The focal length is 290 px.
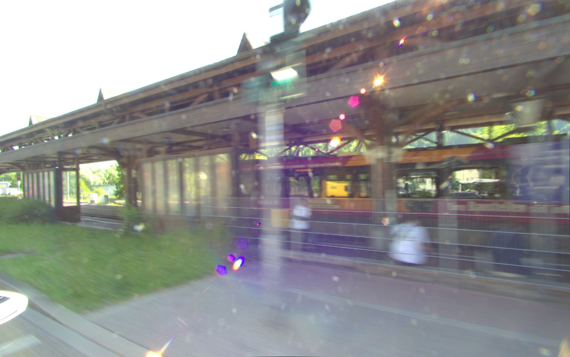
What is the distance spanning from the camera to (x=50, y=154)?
1275cm

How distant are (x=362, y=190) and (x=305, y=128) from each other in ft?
25.1

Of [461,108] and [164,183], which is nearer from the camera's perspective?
[461,108]

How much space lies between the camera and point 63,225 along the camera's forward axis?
9882 mm

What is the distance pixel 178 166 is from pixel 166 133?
1.10m

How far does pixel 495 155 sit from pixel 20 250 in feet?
49.1

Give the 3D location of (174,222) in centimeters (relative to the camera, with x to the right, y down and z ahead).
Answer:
(-306, 103, 804)

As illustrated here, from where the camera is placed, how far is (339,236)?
12230 millimetres

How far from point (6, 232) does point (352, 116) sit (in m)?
9.83

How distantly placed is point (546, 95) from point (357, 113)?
3.34m

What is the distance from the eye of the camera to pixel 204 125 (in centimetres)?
706

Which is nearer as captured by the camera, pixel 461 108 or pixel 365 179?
pixel 461 108

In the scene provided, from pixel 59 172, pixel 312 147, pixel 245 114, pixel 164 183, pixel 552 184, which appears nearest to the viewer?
pixel 552 184

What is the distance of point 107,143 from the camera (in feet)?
33.0

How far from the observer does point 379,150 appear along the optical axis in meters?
6.19

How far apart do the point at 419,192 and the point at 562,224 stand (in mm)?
4817

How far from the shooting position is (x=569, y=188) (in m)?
3.52

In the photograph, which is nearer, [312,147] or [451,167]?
[451,167]

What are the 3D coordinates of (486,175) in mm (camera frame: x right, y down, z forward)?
(8025, -334, 11617)

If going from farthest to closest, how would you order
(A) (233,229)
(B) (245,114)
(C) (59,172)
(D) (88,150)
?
1. (C) (59,172)
2. (D) (88,150)
3. (A) (233,229)
4. (B) (245,114)

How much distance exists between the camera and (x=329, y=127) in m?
7.91

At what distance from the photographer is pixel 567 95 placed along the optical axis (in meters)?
5.24

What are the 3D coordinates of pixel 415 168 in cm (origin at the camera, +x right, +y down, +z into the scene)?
(581, -65, 1302)
